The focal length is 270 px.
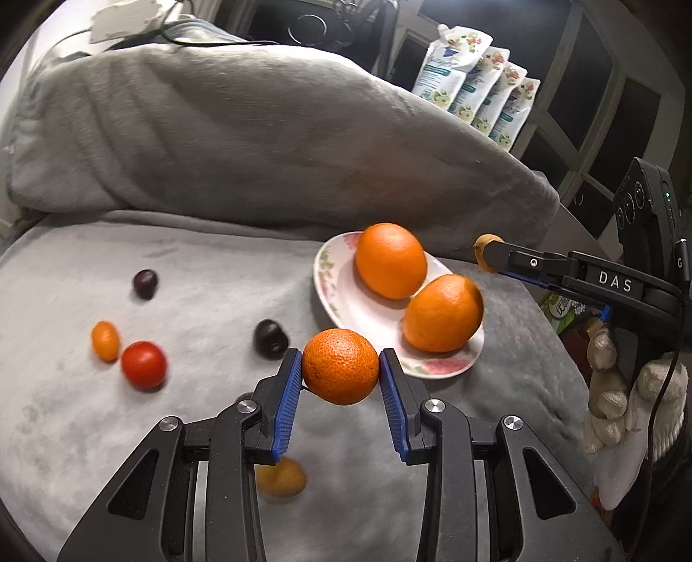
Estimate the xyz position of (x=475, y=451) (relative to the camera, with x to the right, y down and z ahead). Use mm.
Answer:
(42, 51, 63)

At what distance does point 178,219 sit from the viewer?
9.53 inches

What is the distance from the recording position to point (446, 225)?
1.142 feet

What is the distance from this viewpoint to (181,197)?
0.756ft

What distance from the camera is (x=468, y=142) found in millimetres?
257

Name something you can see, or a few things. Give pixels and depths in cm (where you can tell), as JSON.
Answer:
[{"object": "grey blanket", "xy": [94, 425]}, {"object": "small tangerine", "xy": [340, 367], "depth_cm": 10.5}, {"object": "grey cushion", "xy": [259, 138], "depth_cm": 20.2}, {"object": "blurred yellowish fruit", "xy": [280, 476], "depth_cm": 11.1}, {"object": "red tomato", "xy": [144, 364], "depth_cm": 12.1}, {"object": "flowered plate", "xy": [342, 302]}]

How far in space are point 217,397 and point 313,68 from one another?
0.884ft

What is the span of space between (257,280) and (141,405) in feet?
0.475

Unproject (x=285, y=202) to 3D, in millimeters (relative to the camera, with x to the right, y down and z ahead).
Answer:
(-57, -87, 259)

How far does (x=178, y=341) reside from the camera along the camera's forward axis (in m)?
0.162

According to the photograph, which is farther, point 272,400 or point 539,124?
point 539,124

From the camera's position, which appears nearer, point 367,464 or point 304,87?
point 367,464

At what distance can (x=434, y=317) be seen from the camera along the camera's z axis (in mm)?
191

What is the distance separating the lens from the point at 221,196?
240 mm

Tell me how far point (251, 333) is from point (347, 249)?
0.430ft

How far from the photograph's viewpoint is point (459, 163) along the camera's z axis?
274 mm

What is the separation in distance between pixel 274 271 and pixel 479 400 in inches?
9.07

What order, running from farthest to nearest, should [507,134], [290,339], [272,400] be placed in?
[507,134]
[290,339]
[272,400]
